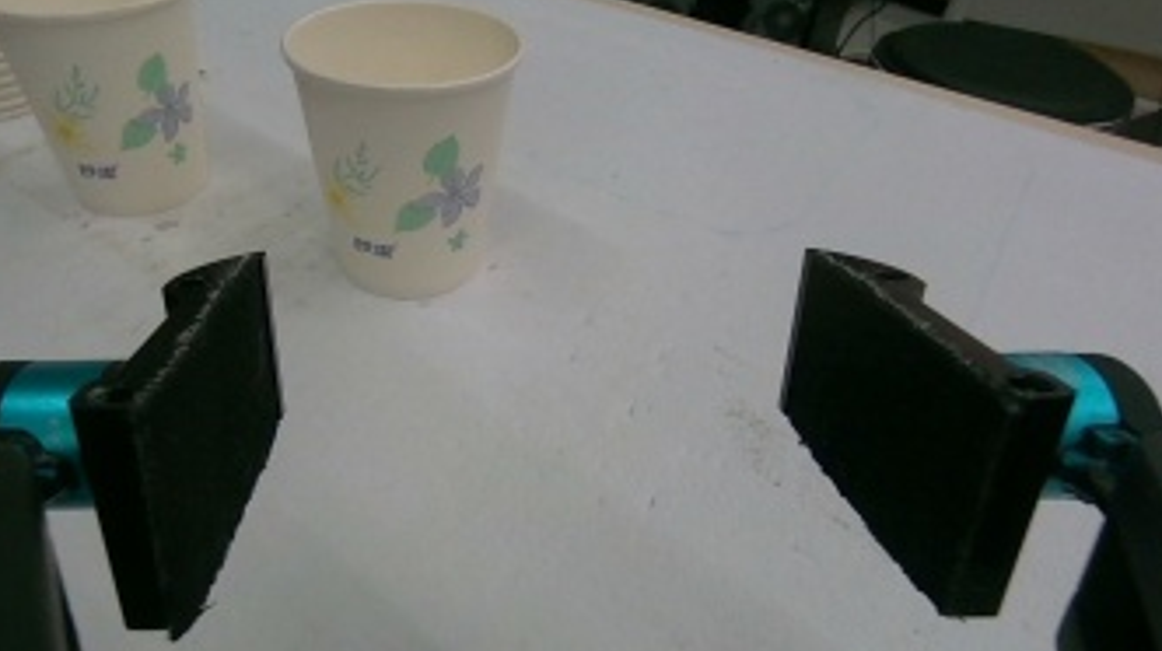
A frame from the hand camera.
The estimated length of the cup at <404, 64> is 3.9 in.
